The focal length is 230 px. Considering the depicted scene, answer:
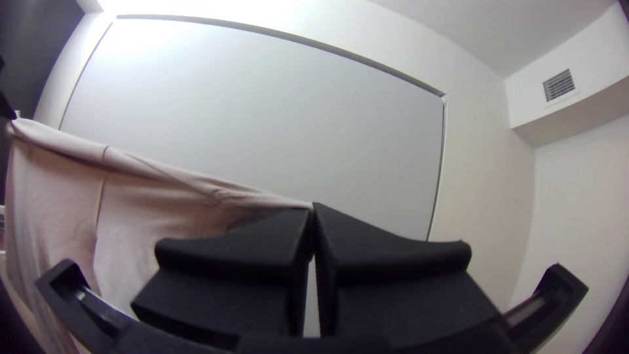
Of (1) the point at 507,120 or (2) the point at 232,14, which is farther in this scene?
(1) the point at 507,120

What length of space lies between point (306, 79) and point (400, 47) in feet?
0.686

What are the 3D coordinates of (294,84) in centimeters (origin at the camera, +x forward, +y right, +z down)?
(32.7, -3.1, -9.8)

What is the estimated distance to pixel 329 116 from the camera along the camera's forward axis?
1.088 feet

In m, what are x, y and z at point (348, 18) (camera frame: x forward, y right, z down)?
(0.369, 0.064, -0.248)

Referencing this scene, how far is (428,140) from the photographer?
364 mm

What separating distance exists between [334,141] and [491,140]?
40.2cm

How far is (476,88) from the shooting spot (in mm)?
421

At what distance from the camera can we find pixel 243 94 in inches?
12.31

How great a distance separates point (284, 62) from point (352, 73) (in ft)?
0.366

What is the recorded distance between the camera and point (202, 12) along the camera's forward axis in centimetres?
31.4

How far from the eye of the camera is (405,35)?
392 mm

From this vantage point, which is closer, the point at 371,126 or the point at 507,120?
the point at 371,126

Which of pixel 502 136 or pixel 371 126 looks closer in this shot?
pixel 371 126

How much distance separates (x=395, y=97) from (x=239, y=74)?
0.256 meters

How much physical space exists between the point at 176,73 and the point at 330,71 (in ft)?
0.825

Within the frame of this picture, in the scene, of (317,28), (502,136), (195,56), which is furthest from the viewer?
(502,136)

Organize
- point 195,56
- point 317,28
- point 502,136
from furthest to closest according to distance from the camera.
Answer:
point 502,136 → point 317,28 → point 195,56

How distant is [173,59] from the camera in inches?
11.76

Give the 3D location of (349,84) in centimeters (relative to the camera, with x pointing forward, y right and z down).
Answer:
(34.4, 5.5, -10.5)

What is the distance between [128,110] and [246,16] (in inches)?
10.18

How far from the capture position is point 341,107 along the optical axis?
0.337 meters

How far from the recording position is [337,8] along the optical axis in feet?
1.205
